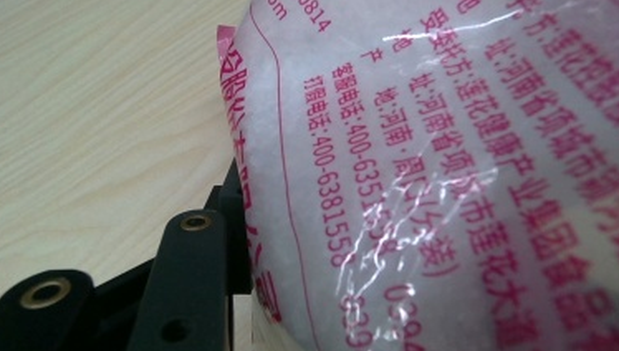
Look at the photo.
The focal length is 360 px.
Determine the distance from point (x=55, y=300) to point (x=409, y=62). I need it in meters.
around 0.080 meters

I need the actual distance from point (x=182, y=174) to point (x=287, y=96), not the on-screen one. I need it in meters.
around 0.100 meters

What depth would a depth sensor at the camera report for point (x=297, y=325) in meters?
around 0.066 meters

